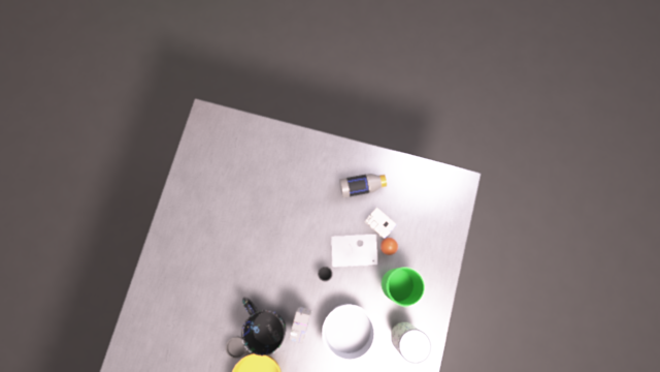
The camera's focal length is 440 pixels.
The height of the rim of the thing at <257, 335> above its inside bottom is 9.1 cm.
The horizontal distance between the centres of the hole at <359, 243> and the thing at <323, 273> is 10.5 cm.
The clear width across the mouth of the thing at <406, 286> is 7.3 cm.
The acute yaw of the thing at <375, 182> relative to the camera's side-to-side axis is 10 degrees.
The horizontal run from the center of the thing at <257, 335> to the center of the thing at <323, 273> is 17.2 cm.
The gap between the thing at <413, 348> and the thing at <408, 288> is 4.3 cm.
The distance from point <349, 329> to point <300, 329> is 15.6 cm.
